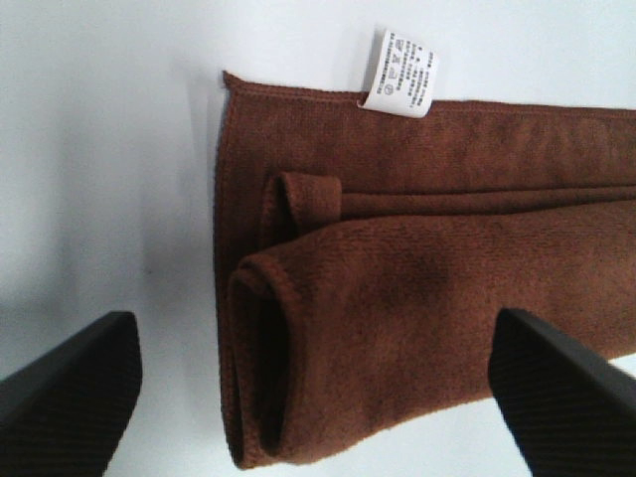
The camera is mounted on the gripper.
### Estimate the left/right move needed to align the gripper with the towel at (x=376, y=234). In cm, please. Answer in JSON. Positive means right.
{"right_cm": 1.9}

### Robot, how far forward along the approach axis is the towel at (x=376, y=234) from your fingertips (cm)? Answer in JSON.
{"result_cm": 3.7}

